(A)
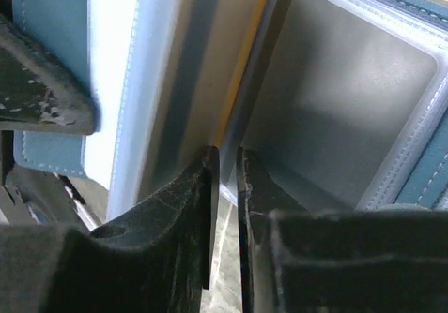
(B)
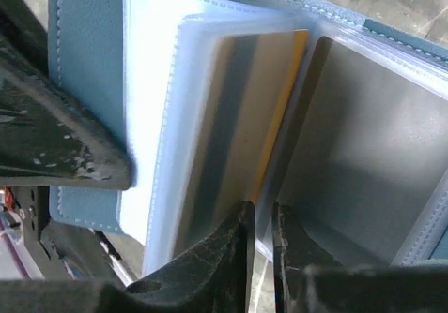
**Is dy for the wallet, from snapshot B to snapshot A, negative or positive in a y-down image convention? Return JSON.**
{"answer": "negative"}

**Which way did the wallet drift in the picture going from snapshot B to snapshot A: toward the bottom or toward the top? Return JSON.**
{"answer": "toward the top"}

